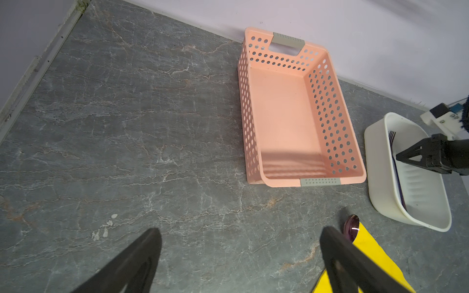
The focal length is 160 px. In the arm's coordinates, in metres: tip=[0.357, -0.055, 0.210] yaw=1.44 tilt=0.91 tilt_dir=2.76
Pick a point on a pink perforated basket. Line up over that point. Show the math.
Pink perforated basket: pixel (302, 150)
Going straight down, the gripper lands at: (199, 226)
Error right in the picture ~ 0.215 m
Error up in the picture ~ 0.142 m
Picture right, in the arm's axes = (cos(yaw), sin(yaw)) = (cos(1.44), sin(1.44)) = (0.130, 0.991)
Picture up, in the arm's axes = (-sin(yaw), cos(yaw)) = (-0.991, 0.130)
Move = error right * picture right + error up * picture up = 0.215 * (0.130, 0.991) + 0.142 * (-0.991, 0.130) = (-0.113, 0.232) m
New position = tip + move = (0.357, -0.055) + (-0.113, 0.232) = (0.244, 0.177) m
Distance to move = sqrt((-0.113)**2 + 0.232**2) = 0.258 m
Lined up to begin with (within 0.02 m)? 0.258 >= 0.02, so no
